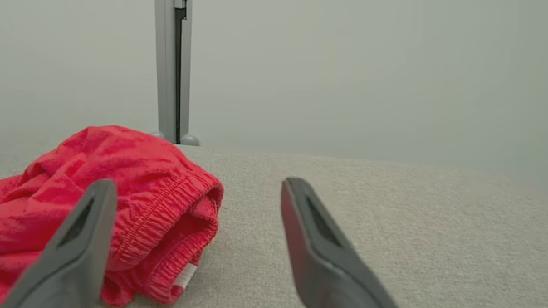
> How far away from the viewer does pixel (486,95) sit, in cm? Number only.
82
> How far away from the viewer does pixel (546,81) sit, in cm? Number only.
81
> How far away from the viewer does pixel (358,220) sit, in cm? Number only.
38
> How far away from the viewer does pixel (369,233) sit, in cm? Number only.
36
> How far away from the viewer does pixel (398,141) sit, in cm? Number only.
85
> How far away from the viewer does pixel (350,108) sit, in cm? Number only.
82
